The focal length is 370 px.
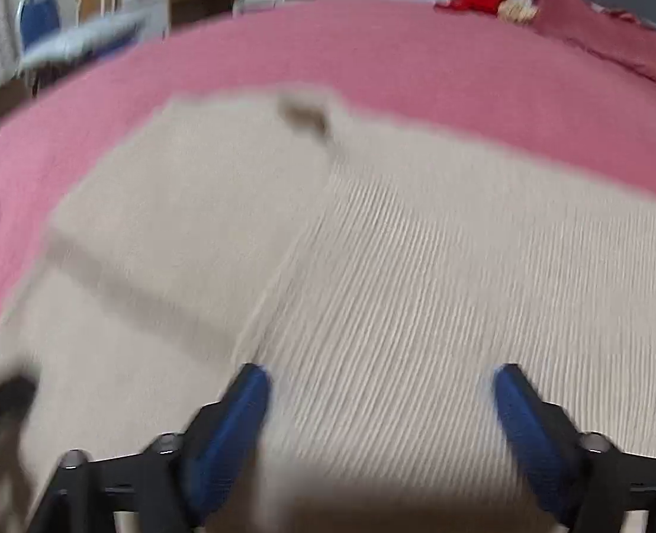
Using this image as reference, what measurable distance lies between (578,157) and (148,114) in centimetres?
34.7

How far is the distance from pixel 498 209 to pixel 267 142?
134mm

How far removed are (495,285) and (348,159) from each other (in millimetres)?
100

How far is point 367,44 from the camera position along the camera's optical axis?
0.41 metres

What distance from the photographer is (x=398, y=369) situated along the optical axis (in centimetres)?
11.1

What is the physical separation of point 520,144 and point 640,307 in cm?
14.9

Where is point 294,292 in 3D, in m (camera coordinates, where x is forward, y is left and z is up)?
(0.133, 0.012, -0.010)

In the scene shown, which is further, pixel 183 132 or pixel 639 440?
pixel 183 132

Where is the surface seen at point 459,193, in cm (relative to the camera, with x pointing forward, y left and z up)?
(16.4, -6.2, 3.6)

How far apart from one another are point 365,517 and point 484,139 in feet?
0.74

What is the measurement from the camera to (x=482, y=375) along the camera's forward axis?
10.7 cm

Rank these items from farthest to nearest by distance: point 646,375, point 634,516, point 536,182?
1. point 536,182
2. point 646,375
3. point 634,516

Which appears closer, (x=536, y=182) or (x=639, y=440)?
(x=639, y=440)

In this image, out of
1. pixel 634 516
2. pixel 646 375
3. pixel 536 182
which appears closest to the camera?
pixel 634 516

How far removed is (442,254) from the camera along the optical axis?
141 millimetres

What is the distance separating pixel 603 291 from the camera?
12.1cm

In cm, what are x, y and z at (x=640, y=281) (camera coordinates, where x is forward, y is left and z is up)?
(12.1, -14.2, -0.6)

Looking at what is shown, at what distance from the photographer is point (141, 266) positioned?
14.7 centimetres

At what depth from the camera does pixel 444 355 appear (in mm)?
113

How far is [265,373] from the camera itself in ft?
0.35

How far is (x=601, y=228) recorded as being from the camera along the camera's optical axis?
0.14 metres

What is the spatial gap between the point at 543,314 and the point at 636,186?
181 mm
